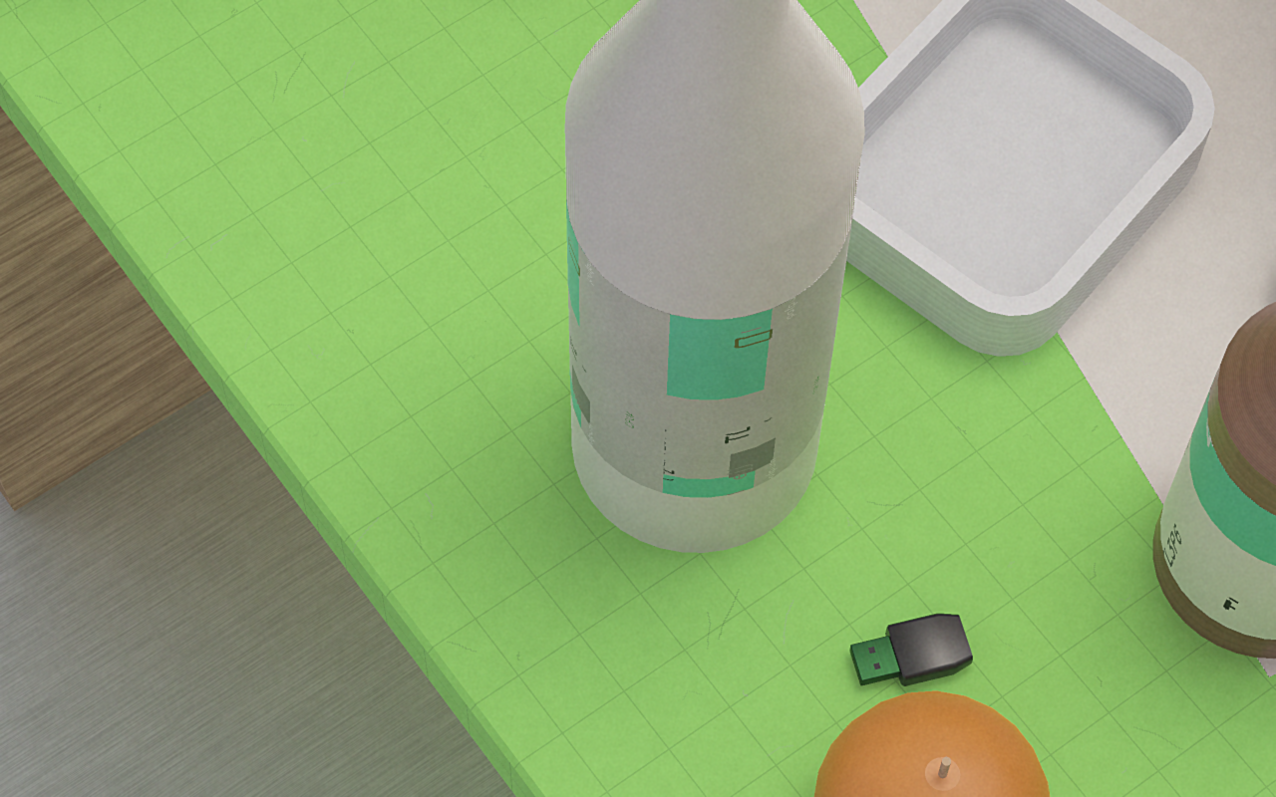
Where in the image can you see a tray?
(1019,162)

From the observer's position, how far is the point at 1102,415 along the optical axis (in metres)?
0.93

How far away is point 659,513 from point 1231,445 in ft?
0.57

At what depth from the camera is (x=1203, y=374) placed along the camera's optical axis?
3.070ft

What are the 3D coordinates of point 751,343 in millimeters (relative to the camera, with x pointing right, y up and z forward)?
(30, 15, 788)

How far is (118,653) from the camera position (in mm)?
1658

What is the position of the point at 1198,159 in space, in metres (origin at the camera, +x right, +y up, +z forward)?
(0.180, 0.077, 0.960)

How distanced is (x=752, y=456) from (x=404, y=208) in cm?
17.0

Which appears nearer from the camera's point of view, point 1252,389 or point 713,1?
point 713,1

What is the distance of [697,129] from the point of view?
71.8 cm

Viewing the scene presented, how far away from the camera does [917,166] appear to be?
96.5 cm

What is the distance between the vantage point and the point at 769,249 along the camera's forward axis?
745mm

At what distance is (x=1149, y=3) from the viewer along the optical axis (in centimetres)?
99.8

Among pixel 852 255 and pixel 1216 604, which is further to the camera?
pixel 852 255

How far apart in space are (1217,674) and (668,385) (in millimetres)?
202

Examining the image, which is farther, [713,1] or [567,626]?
[567,626]

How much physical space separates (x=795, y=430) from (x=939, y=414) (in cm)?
8.7

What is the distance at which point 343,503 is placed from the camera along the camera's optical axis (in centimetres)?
91.3
